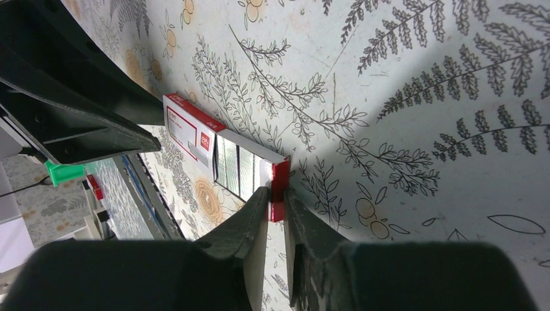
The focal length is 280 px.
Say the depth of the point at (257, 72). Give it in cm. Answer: 14
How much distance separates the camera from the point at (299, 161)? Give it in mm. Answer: 137
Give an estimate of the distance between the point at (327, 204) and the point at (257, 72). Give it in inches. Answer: 3
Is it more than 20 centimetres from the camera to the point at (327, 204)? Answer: no
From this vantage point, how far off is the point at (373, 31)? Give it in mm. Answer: 92
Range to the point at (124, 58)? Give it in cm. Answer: 28
